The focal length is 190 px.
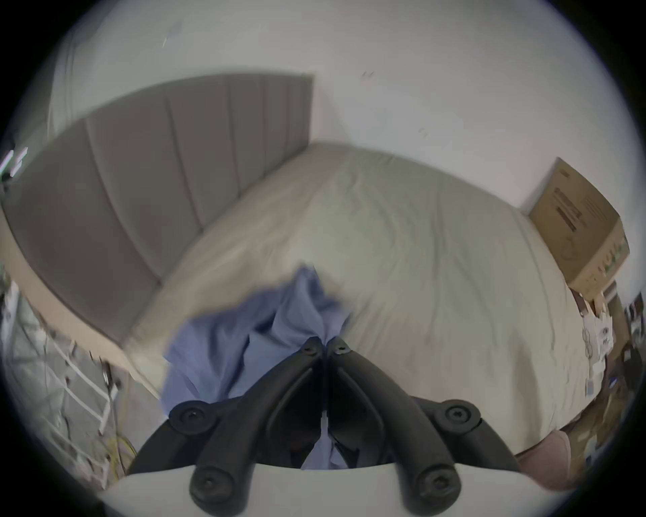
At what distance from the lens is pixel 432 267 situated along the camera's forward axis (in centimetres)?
39.0

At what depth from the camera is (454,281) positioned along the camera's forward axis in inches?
14.44

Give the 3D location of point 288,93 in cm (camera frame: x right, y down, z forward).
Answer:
(-12.7, -60.1, 51.7)

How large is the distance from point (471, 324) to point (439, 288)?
105mm

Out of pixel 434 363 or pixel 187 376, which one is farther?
pixel 434 363

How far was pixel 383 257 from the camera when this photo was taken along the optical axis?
40.2 centimetres

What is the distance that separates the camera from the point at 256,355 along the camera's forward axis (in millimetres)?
246

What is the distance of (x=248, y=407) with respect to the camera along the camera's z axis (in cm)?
4.9

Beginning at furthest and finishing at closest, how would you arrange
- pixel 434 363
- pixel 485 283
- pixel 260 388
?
1. pixel 485 283
2. pixel 434 363
3. pixel 260 388

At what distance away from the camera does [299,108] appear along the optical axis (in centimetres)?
63.3

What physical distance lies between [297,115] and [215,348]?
83.8cm

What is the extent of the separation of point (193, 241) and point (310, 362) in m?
0.424

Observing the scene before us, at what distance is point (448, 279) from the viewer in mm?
369

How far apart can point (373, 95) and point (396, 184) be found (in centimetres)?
52.2

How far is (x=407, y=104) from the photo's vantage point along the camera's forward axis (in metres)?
0.669

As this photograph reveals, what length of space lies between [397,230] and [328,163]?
0.468 metres

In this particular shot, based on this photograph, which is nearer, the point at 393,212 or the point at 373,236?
the point at 373,236

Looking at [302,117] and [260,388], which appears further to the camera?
[302,117]

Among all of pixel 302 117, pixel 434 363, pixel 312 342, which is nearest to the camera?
pixel 312 342

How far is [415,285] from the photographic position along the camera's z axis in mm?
357

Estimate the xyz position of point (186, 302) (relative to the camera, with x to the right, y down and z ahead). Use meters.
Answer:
(-0.265, 0.083, 0.306)

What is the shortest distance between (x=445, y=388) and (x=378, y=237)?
348 mm

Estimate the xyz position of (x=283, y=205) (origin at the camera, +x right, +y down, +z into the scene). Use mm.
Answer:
(-109, -149, 510)
